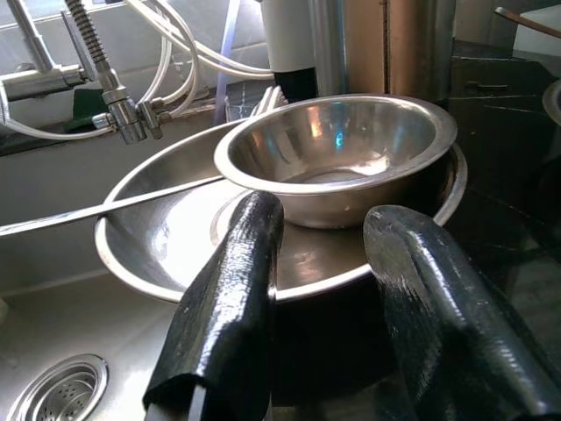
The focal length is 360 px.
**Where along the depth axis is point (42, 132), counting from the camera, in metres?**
I'd say 0.441 m.

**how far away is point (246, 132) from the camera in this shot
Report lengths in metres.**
That's 0.217 m.

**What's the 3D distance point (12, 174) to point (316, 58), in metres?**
That's roughly 0.437 m.

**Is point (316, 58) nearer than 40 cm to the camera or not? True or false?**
True.

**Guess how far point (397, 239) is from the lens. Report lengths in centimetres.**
It's 7.7 cm away.

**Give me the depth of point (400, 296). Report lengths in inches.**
Somewhere near 3.0 in.

